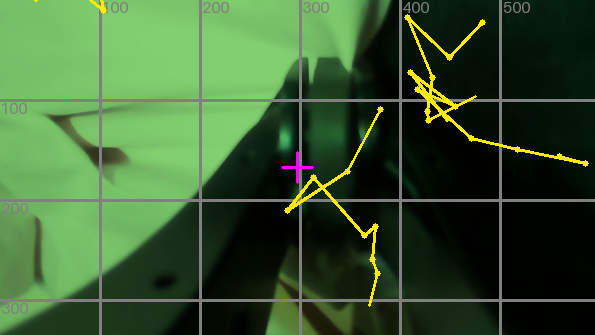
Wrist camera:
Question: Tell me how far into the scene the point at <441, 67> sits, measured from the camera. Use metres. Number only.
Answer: 0.122

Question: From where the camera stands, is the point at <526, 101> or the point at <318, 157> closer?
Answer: point at <318, 157>

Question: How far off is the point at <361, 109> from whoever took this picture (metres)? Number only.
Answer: 0.092

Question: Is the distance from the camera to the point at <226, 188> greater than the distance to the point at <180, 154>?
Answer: No.

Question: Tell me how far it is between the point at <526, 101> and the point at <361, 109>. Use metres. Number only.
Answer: 0.057

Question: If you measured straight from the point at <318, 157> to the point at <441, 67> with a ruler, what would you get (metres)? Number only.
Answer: 0.056

